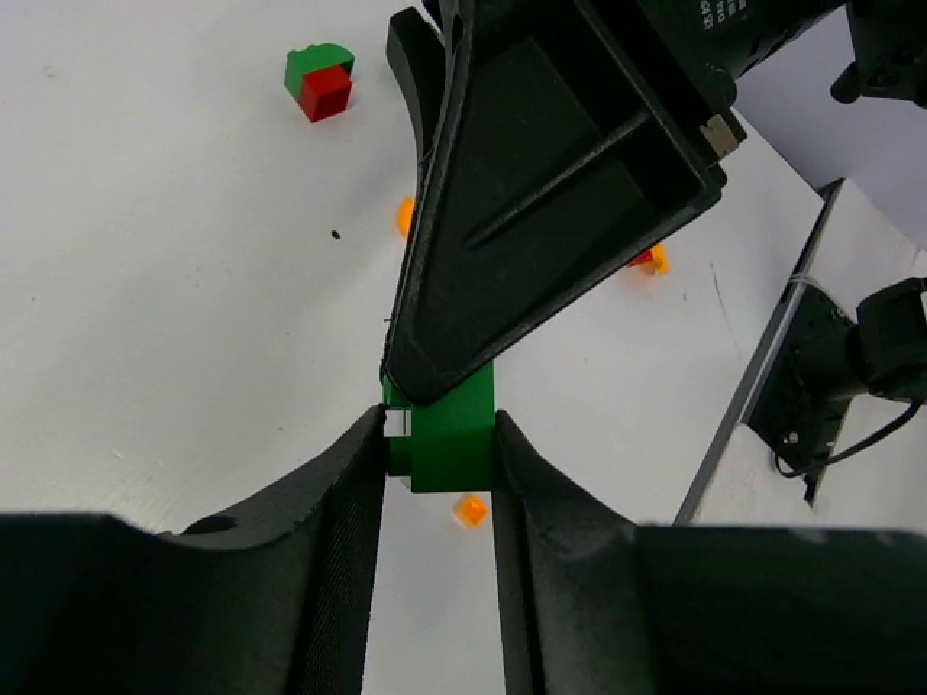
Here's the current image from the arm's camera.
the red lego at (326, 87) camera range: 0.412 m
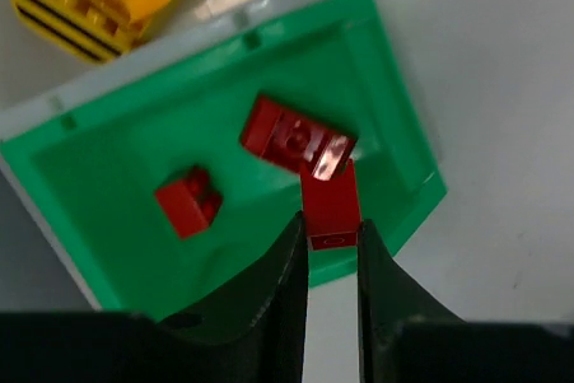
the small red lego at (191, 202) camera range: 0.275 m
